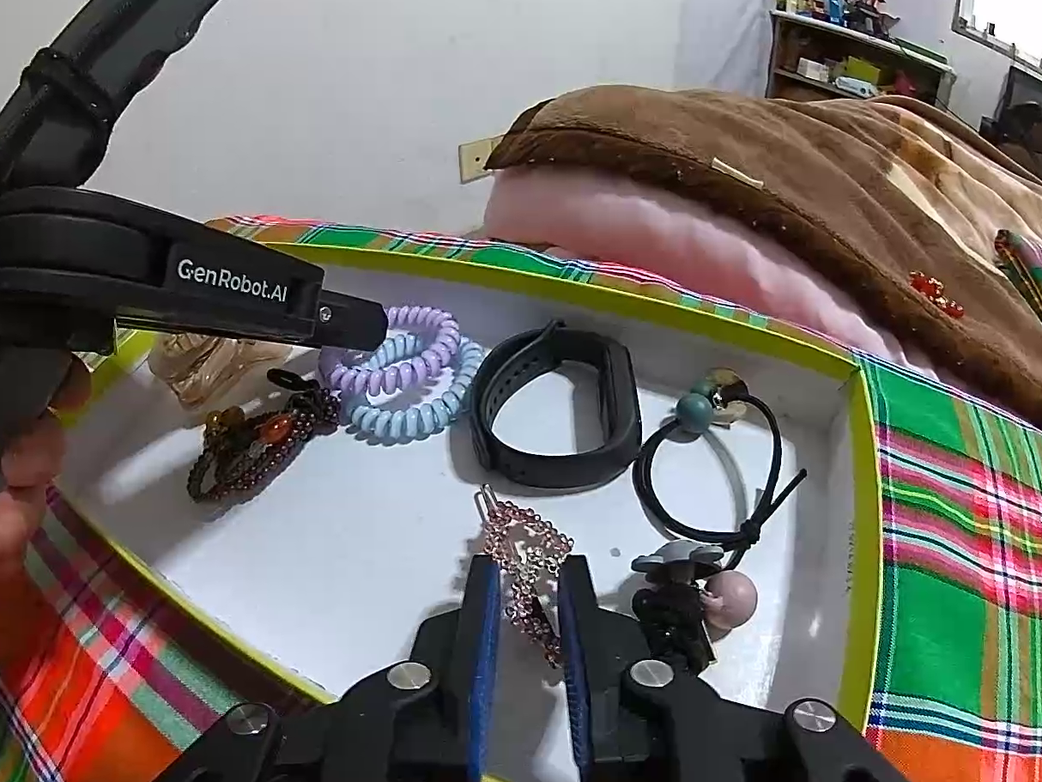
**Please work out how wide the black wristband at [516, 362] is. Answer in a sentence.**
The physical width of the black wristband at [516, 362] comes out to 53 mm.

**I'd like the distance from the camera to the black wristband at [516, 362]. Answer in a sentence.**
The distance from the camera to the black wristband at [516, 362] is 181 mm.

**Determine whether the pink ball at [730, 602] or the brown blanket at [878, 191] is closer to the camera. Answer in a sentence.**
Out of the pink ball at [730, 602] and the brown blanket at [878, 191], closest to the camera is the pink ball.

